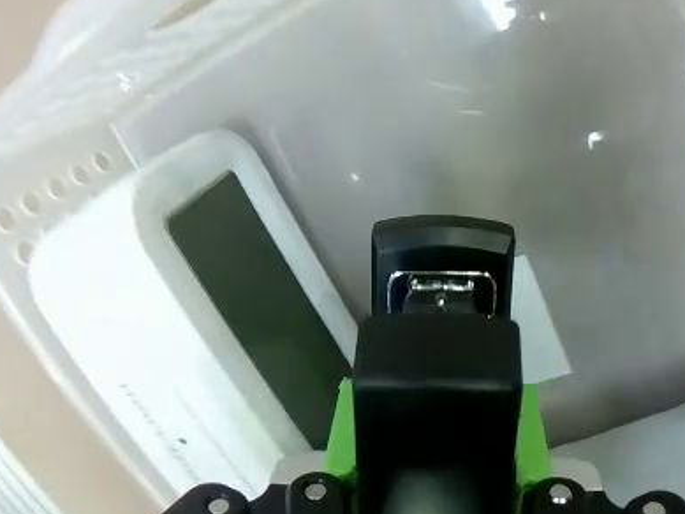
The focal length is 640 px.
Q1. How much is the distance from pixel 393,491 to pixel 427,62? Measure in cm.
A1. 13.0 centimetres.

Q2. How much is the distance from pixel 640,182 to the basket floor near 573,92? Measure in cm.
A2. 3.6 centimetres.

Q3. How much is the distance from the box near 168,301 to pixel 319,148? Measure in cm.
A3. 7.9 centimetres.

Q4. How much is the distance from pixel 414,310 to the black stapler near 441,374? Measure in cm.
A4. 3.9 centimetres.

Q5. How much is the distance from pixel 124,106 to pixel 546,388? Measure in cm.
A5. 18.5 centimetres.

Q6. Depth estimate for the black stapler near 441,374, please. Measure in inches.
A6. 3.9 inches.

